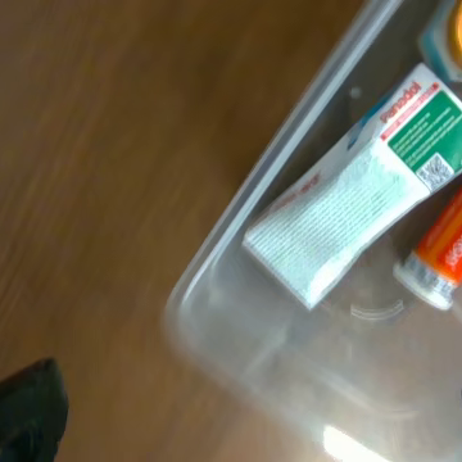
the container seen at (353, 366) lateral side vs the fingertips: right
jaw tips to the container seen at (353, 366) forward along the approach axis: 5 in
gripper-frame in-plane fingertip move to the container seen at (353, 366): right 2 in and down 5 in
